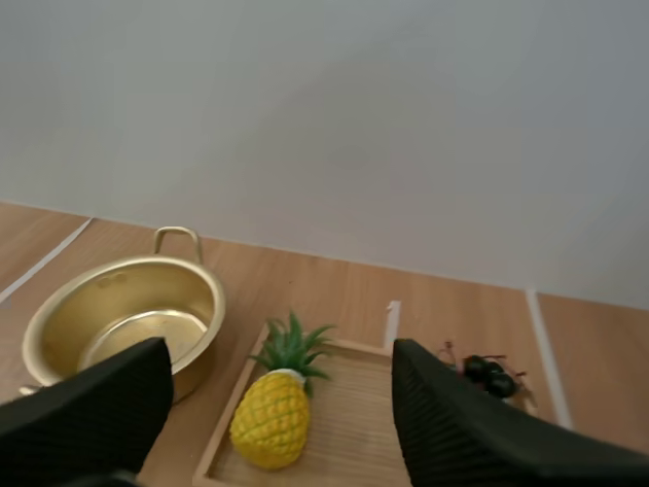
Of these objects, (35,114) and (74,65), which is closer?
(74,65)

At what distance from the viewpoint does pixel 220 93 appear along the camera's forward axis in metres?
0.43

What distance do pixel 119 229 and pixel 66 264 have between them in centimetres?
8.8

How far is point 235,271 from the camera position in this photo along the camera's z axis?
1.676ft

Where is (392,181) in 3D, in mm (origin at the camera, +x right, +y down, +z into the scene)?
(76, -69, 448)

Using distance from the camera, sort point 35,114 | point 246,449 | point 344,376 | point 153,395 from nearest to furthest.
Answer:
point 153,395, point 246,449, point 344,376, point 35,114

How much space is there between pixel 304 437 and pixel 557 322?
32.9cm

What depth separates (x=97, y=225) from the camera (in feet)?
1.90

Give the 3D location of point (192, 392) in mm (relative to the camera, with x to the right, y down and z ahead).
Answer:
(-125, 141, 375)

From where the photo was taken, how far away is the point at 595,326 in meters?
0.45

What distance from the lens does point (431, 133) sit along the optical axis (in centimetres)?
40.4

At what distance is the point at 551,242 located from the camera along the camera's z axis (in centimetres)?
45.1

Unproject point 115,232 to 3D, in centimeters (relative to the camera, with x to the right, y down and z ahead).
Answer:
(-29.8, -1.6, 56.8)

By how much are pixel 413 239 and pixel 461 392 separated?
41.8 cm

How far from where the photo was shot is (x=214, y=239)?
1.846ft

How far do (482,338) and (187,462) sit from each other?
31.7 centimetres

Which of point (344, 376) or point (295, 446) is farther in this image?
point (344, 376)

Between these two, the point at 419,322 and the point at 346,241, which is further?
the point at 346,241

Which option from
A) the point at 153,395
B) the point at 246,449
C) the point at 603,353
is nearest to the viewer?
the point at 153,395

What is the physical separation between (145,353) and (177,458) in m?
0.28

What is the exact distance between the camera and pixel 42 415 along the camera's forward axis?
6.7 cm

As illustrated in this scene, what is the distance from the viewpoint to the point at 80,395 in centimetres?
7.6

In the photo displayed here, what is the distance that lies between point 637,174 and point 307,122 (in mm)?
334
